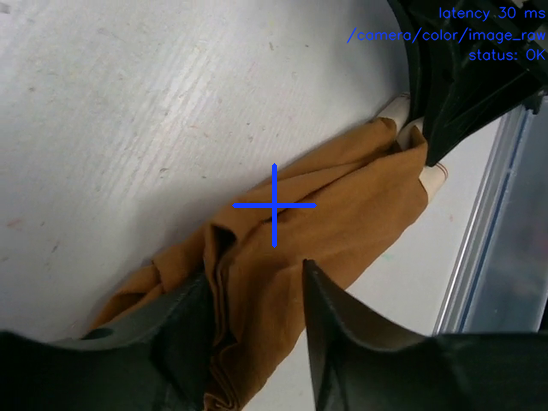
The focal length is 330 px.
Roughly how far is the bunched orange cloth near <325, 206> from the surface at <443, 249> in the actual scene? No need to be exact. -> 216 millimetres.
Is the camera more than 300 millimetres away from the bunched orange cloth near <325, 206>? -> No.
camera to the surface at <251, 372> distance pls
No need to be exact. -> 140 millimetres.
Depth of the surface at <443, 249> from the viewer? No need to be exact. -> 328 millimetres.
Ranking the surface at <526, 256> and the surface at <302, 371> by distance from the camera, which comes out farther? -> The surface at <526, 256>.
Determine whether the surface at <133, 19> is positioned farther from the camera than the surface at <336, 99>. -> No.
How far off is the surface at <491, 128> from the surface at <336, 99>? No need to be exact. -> 277 millimetres.
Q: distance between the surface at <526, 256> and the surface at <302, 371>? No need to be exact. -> 535 millimetres.
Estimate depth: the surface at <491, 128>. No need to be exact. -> 370 millimetres.
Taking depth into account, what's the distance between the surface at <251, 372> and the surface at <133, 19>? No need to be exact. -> 141 millimetres.
